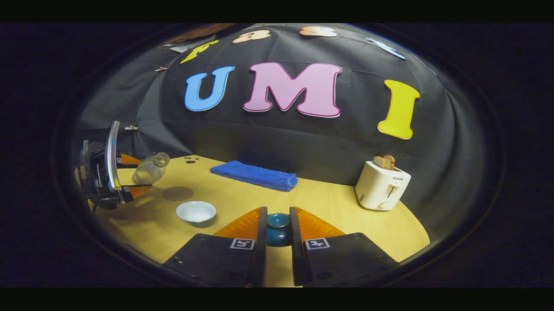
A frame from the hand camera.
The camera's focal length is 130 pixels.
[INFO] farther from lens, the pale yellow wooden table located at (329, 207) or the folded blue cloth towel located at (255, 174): The folded blue cloth towel
